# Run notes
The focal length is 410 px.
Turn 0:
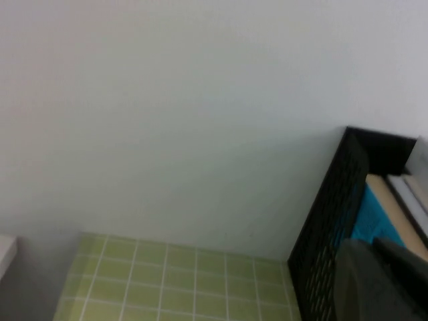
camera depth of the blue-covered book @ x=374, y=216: 457mm
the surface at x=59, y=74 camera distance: 508mm
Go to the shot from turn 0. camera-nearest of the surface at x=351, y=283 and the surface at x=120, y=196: the surface at x=351, y=283
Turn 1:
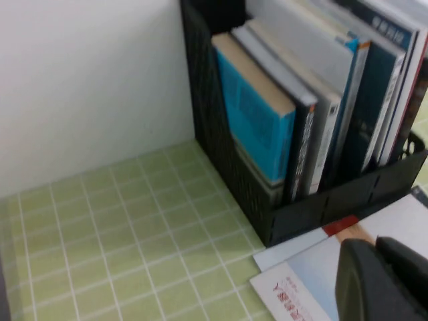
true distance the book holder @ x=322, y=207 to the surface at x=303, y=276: 91mm
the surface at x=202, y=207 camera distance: 616mm
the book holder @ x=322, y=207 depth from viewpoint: 536mm
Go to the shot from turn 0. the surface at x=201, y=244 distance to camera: 669mm
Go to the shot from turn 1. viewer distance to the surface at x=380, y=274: 92mm
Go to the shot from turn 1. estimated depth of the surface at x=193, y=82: 614mm
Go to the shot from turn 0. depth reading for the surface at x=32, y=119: 539mm
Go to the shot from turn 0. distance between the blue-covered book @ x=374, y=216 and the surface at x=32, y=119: 442mm
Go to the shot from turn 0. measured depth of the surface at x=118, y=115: 539mm
